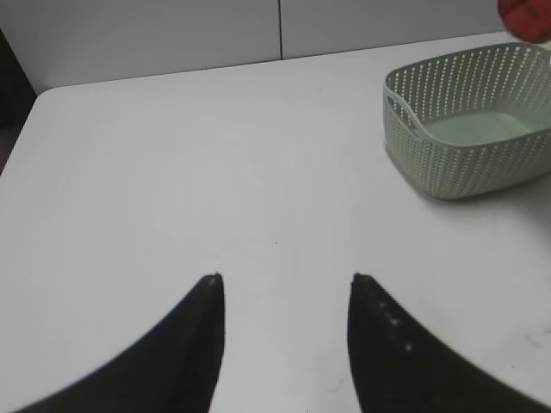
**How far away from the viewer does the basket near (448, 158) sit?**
38.5 cm

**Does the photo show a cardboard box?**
no

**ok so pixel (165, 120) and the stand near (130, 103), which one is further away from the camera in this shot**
not in the image

